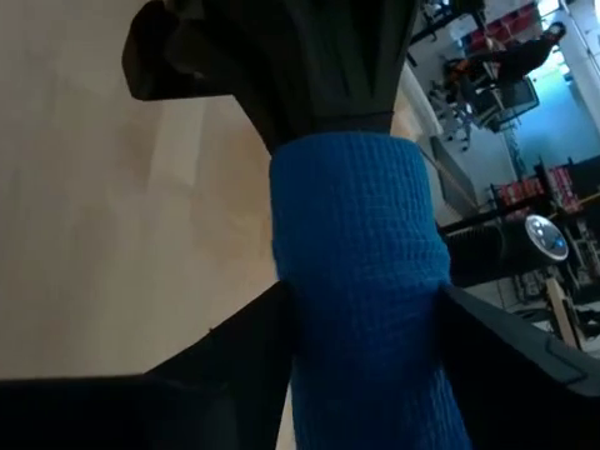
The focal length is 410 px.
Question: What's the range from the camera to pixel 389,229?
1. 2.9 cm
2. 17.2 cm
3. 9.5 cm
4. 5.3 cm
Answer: 3.

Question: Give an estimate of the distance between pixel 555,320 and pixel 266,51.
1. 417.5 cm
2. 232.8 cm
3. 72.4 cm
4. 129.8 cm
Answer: 2.

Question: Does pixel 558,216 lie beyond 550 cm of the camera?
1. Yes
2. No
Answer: 2.

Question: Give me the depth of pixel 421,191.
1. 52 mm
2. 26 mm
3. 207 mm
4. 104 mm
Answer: 4.

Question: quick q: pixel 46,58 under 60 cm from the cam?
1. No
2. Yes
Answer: 2.

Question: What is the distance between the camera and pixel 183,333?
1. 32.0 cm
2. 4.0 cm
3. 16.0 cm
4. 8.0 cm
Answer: 1.

